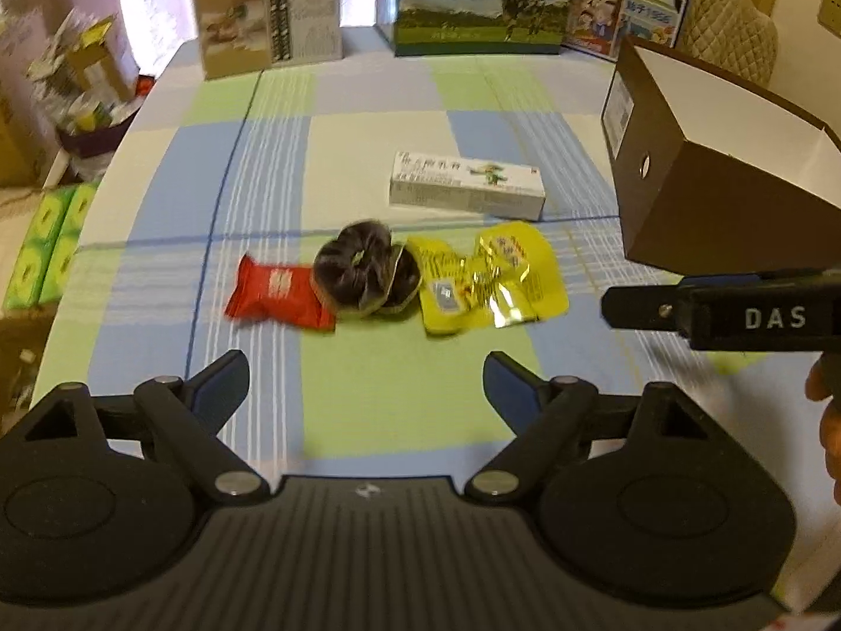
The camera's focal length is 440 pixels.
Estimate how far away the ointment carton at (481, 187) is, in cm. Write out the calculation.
Actual span: about 12.6 cm
Opposite edges: (390, 176), (545, 195)
Apparent span = sqrt((545 - 390)^2 + (195 - 176)^2) = 156 px
Depth = focal length * actual span / apparent span = 440 * 12.6 / 156 = 35.5 cm
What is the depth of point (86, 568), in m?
0.036
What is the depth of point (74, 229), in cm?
58.4
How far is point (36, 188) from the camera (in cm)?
84.8
